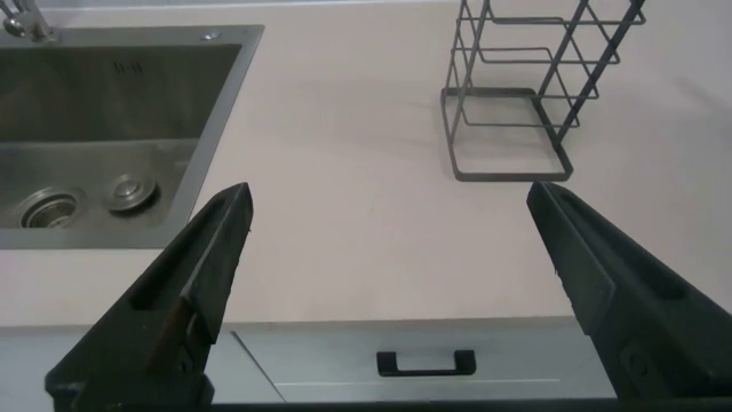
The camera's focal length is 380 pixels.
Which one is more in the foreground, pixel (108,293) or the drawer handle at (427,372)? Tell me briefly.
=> Should be pixel (108,293).
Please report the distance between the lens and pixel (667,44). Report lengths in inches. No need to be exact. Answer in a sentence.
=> It's 24 inches away.
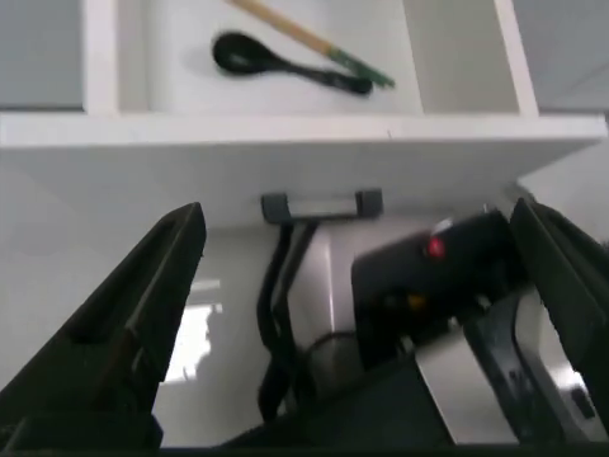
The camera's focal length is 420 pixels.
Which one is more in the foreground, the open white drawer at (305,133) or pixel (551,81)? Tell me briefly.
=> Should be the open white drawer at (305,133).
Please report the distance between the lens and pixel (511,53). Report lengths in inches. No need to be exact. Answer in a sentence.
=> It's 14 inches away.
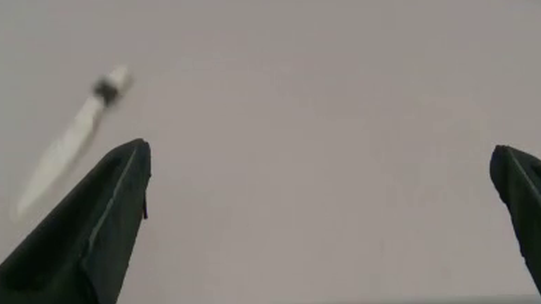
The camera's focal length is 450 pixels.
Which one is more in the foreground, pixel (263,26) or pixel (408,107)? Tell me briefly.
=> Should be pixel (408,107).
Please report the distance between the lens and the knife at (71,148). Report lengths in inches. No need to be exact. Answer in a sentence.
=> It's 17 inches away.
